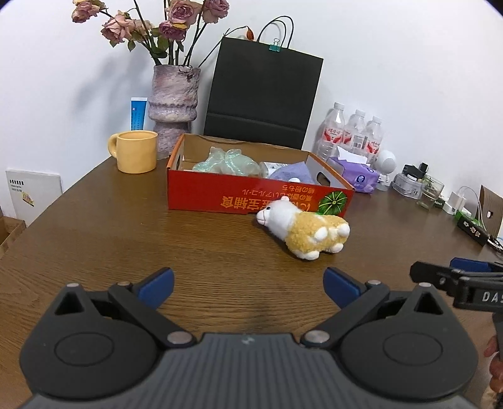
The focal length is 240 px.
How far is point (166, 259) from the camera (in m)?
0.274
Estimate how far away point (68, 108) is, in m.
0.585
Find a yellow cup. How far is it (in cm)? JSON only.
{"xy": [133, 148], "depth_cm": 43.5}
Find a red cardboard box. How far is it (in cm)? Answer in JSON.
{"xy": [191, 191], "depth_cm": 35.8}
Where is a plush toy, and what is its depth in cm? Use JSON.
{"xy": [308, 233], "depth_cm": 29.7}
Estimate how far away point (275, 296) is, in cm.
25.5
